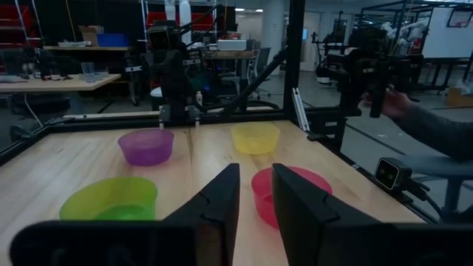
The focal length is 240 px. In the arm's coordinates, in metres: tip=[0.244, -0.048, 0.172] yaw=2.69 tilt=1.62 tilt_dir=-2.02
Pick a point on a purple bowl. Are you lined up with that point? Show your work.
Purple bowl: at (138, 154)
Spot straight below the gripper: below the picture
Offset right in the picture ≈ -0.215 m
Offset up in the picture ≈ 0.354 m
Picture right, in the arm's axes = (cos(yaw), sin(yaw)) = (cos(2.69), sin(2.69)) = (-0.900, 0.436)
Picture up, in the arm's axes = (-sin(yaw), cos(yaw)) = (-0.436, -0.900)
Move = offset right × picture right + offset up × picture up = -0.215 × (-0.900, 0.436) + 0.354 × (-0.436, -0.900) = (0.039, -0.412) m
Target = tip + move = (0.244, -0.048) + (0.039, -0.412) = (0.283, -0.460) m
Length of the move = √(0.039² + (-0.412)²) = 0.414 m
Lined up (within 0.02 m)? 0.414 ≥ 0.02, so no
